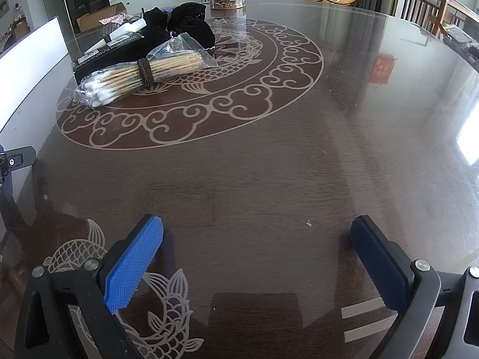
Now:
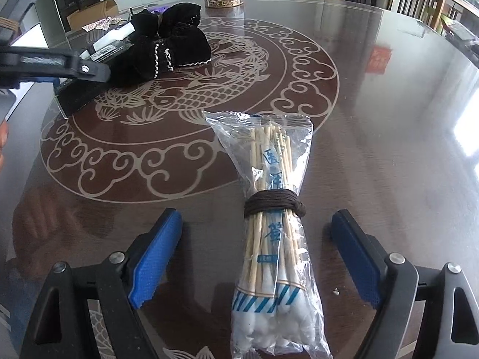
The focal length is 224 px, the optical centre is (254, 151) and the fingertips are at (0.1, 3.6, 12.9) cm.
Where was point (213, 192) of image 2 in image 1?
[205, 138]
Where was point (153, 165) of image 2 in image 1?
[156, 122]
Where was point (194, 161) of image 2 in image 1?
[191, 118]
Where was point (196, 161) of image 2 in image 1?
[193, 118]
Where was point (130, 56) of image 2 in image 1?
[142, 43]
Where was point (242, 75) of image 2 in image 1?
[237, 59]
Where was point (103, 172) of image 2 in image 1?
[112, 128]
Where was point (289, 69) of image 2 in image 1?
[279, 56]
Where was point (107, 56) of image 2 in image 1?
[121, 43]
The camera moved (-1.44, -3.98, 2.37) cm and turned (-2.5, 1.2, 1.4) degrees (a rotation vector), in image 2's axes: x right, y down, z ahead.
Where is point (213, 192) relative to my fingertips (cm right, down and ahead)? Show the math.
In image 1: (205, 138)
Lens distortion: small
Without the rotation = (205, 138) rotated by (2.5, -1.2, -1.4) degrees = (199, 129)
Disparity in y = 129 - 192 = -63 px
Pixels from centre = 129 - 151 = -22 px
Depth = (focal length · move down - pixels from centre · move ahead) / disparity = (224 · (-3.98) - (-22) · 2.37) / (-63) = (-891.52 - (-52.14)) / (-63) = -839.38 / (-63) = 13.3 cm
Right of the camera = (x - centre x) · depth / focal length = (213 - 254) · 13.3 / 224 = -2.4 cm
Down from the camera = (y - centre y) · depth / focal length = (192 - 151) · 13.3 / 224 = 2.4 cm
Offset = (right, down, depth) - fingertips = (-2.4, 2.4, 13.3) - (0.1, 3.6, 12.9) = (-2.5, -1.2, 0.4) cm
Would closing now pinch that exact spot? maybe
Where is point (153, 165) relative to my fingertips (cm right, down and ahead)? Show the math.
In image 1: (156, 122)
Lens distortion: too large to triangulate
Depth ≈ 14.5 cm
Right of the camera ≈ -7.1 cm
Down from the camera ≈ 1.0 cm
Offset = (right, down, depth) - fingertips = (-7.1, 1.0, 14.5) - (0.1, 3.6, 12.9) = (-7.2, -2.6, 1.6) cm
Would closing now pinch that exact spot? no
